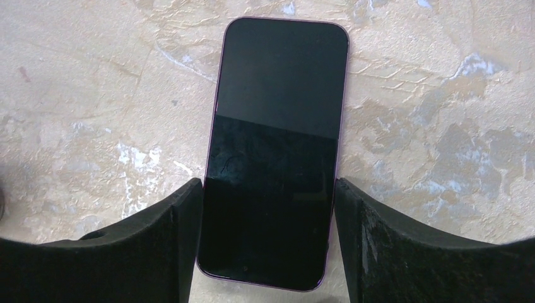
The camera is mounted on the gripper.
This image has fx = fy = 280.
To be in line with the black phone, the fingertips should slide 0.4cm right.
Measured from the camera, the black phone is 15.4cm away.
